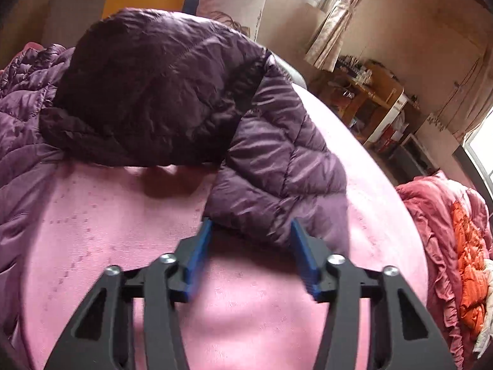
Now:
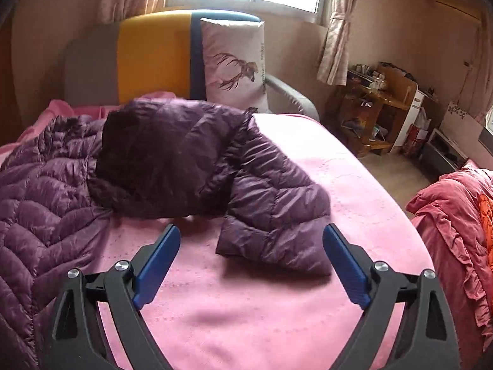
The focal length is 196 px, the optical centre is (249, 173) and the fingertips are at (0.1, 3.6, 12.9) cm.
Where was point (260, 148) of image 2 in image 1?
[280, 90]
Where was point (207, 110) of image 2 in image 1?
[219, 31]
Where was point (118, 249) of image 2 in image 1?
[65, 209]
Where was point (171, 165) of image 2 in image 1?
[160, 89]
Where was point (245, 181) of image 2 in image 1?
[256, 125]
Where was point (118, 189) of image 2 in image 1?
[76, 120]
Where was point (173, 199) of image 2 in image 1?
[153, 139]
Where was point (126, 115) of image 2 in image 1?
[109, 22]
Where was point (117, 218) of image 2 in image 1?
[68, 163]
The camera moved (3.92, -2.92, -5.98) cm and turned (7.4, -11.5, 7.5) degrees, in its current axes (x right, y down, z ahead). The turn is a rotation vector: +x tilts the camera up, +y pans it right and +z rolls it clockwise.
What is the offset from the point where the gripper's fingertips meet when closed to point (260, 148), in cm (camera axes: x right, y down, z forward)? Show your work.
Match in image 1: (280, 90)
Lens distortion: small
Corrected for the turn = (280, 90) rotated by (-7.4, 11.5, -7.5) degrees = (310, 110)
Disparity in x = 310 - 260 = 50 px
Pixels from centre = 310 - 249 = 61 px
Depth = (focal length * move right - pixels from centre * move ahead) / disparity = (196 * 3.92 - 61 * (-5.98)) / 50 = (768.32 - (-364.78)) / 50 = 1133.1 / 50 = 22.7 cm
Right of the camera = (x - centre x) * depth / focal length = (260 - 249) * 22.7 / 196 = 1.3 cm
Down from the camera = (y - centre y) * depth / focal length = (148 - 173) * 22.7 / 196 = -2.9 cm
Offset = (right, down, depth) - fingertips = (1.3, -2.9, 22.7) - (0.1, 3.6, 12.9) = (1.2, -6.5, 9.8) cm
Would the fingertips close on that exact spot? no
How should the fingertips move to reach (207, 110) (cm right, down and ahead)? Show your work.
Match in image 1: (219, 31)
Lens distortion: too large to triangulate
Estimated depth ~ 22.3 cm
Right of the camera ~ -5.1 cm
Down from the camera ~ -7.6 cm
Offset = (right, down, depth) - fingertips = (-5.1, -7.6, 22.3) - (0.1, 3.6, 12.9) = (-5.2, -11.2, 9.4) cm
Would the fingertips close on that exact spot? no
